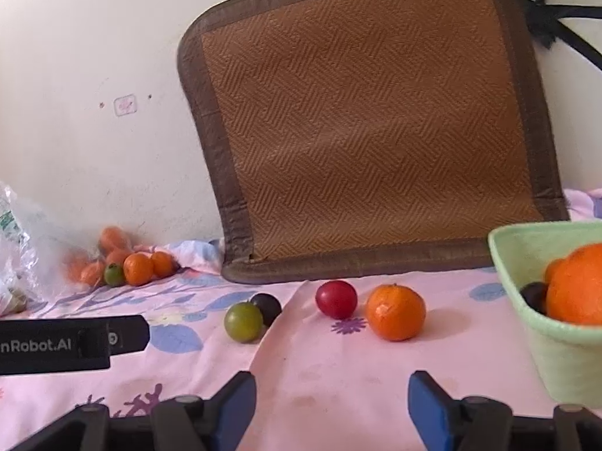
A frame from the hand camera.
Does the green fruit seen at (244,323) measure wider than 70 mm across? Write 1 for yes and 0 for no.
0
